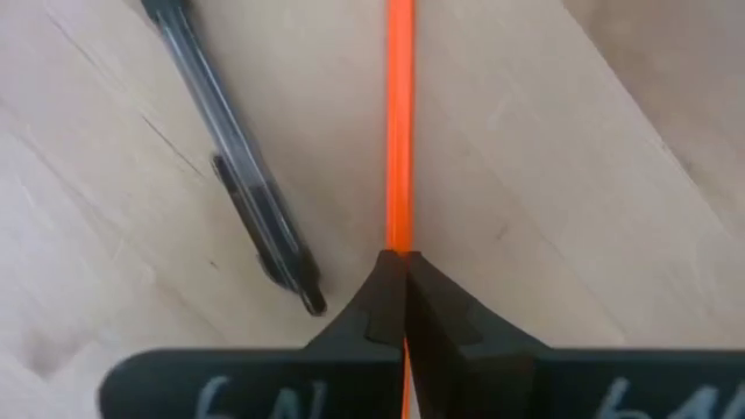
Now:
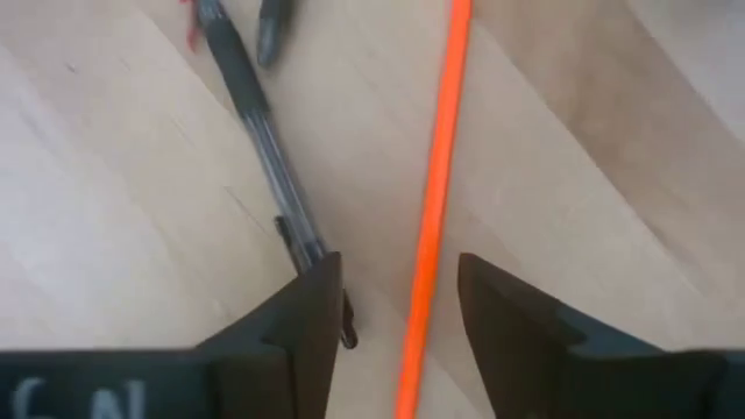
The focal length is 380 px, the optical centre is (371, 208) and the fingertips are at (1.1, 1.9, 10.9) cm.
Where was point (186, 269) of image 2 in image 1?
[102, 225]
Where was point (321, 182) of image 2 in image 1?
[269, 103]
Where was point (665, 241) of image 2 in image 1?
[698, 178]
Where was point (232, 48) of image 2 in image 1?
out of view
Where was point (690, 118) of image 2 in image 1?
out of view
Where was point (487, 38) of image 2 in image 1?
out of view
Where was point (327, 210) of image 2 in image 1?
[279, 142]
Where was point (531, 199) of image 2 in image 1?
[535, 123]
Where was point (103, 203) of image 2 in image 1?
out of view
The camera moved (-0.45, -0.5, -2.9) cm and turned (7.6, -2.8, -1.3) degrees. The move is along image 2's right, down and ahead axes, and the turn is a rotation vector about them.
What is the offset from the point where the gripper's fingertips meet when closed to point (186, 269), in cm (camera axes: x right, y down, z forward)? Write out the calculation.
Match in image 1: (102, 225)
Lens distortion: small
Corrected for the turn = (102, 225) rotated by (-7.6, 2.8, 1.3) degrees = (125, 269)
Parallax in x = 125 - 186 = -61 px
Pixels from centre = 125 - 371 = -246 px
Depth = (focal length * move right - pixels from centre * move ahead) / parallax = (380 * (-0.45) - (-246) * (-2.9)) / (-61) = (-171 - 713.4) / (-61) = -884.4 / (-61) = 14.5 cm
Right of the camera = (x - centre x) * depth / focal length = (186 - 371) * 14.5 / 380 = -7.1 cm
Down from the camera = (y - centre y) * depth / focal length = (269 - 208) * 14.5 / 380 = 2.3 cm
From the fingertips = (right, down, depth) - fingertips = (-7.1, 2.3, 14.5) - (1.1, 1.9, 10.9) = (-8.2, 0.4, 3.6) cm
Between the fingers? no
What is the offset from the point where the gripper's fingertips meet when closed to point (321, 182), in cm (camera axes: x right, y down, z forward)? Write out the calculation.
Match in image 1: (269, 103)
Lens distortion: small
Corrected for the turn = (269, 103) rotated by (-7.6, 2.8, 1.3) degrees = (293, 155)
Parallax in x = 293 - 321 = -28 px
Pixels from centre = 293 - 371 = -78 px
Depth = (focal length * move right - pixels from centre * move ahead) / parallax = (380 * (-0.45) - (-78) * (-2.9)) / (-28) = (-171 - 226.2) / (-28) = -397.2 / (-28) = 14.2 cm
Right of the camera = (x - centre x) * depth / focal length = (321 - 371) * 14.2 / 380 = -1.9 cm
Down from the camera = (y - centre y) * depth / focal length = (182 - 208) * 14.2 / 380 = -1.0 cm
From the fingertips = (right, down, depth) - fingertips = (-1.9, -1.0, 14.2) - (1.1, 1.9, 10.9) = (-3.0, -2.9, 3.3) cm
Between the fingers? no
